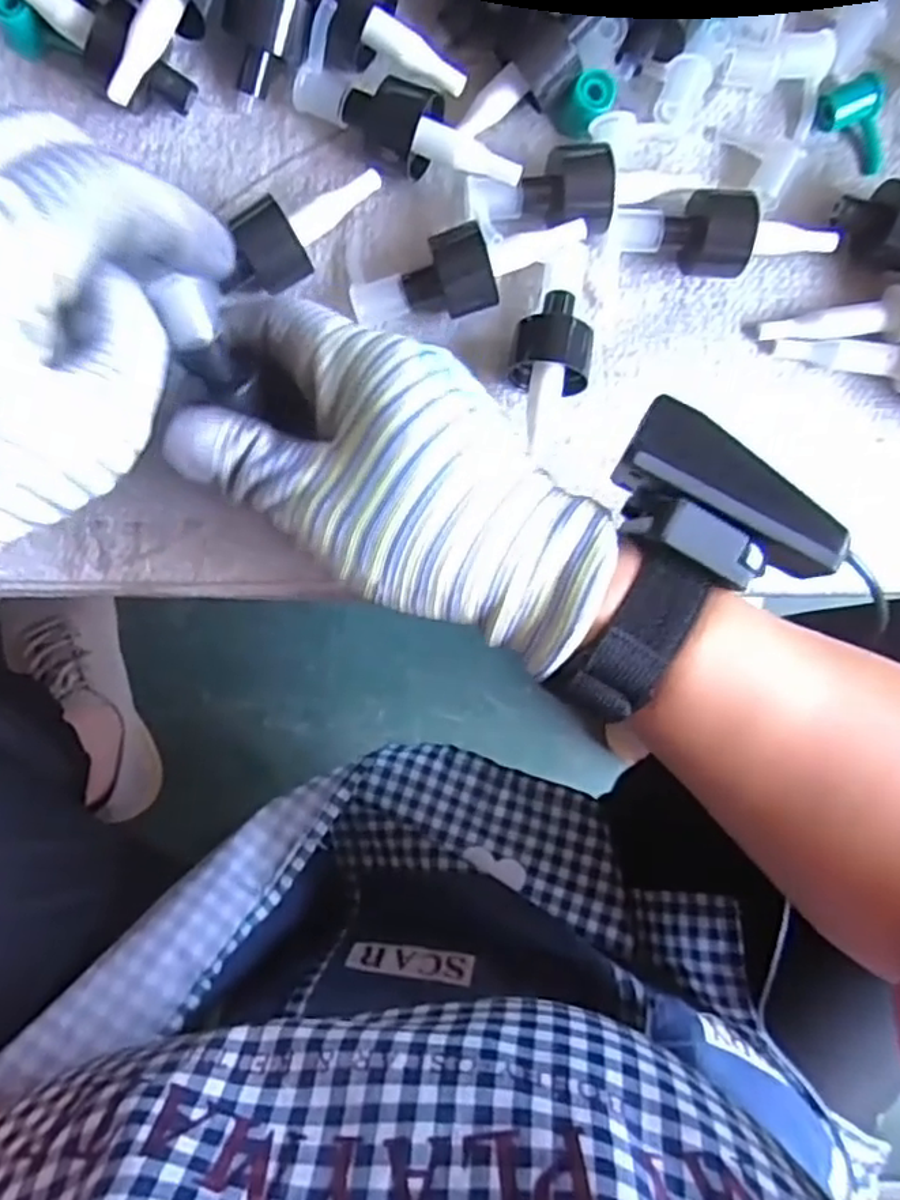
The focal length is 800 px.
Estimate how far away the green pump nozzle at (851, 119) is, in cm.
32.1
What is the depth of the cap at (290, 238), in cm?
29.9
